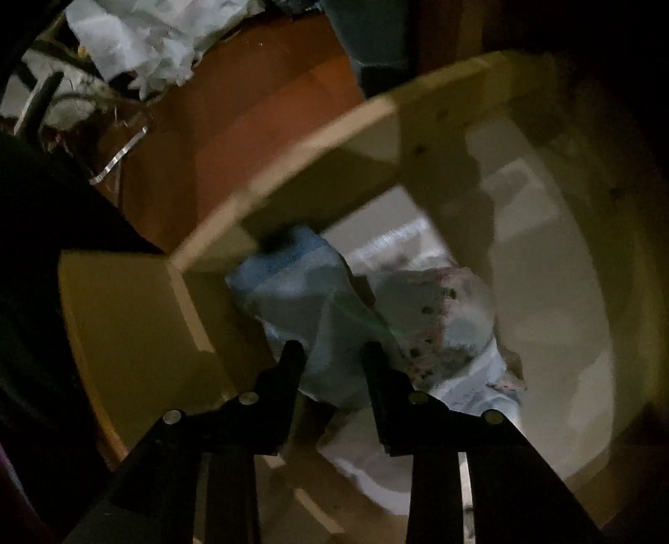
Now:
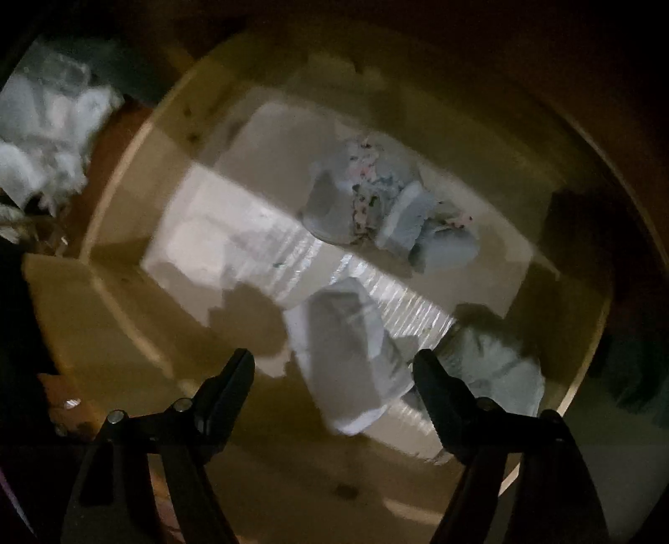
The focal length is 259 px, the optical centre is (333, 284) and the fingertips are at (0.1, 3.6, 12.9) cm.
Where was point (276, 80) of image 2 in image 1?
[536, 133]
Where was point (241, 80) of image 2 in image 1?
[503, 105]
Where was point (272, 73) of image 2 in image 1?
[534, 119]
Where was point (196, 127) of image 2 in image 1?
[434, 139]
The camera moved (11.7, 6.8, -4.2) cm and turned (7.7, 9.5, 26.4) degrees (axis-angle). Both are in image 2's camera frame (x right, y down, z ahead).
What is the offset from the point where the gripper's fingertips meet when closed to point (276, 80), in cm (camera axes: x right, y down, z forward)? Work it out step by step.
Same point in image 1: (536, 133)
Lens distortion: too large to triangulate
Depth ≈ 18.5 cm
Right of the camera ≈ -5.5 cm
Down from the camera ≈ -19.5 cm
From the fingertips = (right, down, depth) - fingertips = (-5.5, -19.5, 18.5) - (0.1, 3.6, 12.9) = (-5.6, -23.1, 5.6) cm
Between the fingers? no
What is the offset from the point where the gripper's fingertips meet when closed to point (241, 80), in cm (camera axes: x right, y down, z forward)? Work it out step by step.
Same point in image 1: (503, 105)
Lens distortion: too large to triangulate
Depth ≈ 16.1 cm
Right of the camera ≈ -8.0 cm
Down from the camera ≈ -17.7 cm
From the fingertips = (right, down, depth) - fingertips = (-8.0, -17.7, 16.1) - (0.1, 3.6, 12.9) = (-8.1, -21.3, 3.2) cm
Between the fingers? no
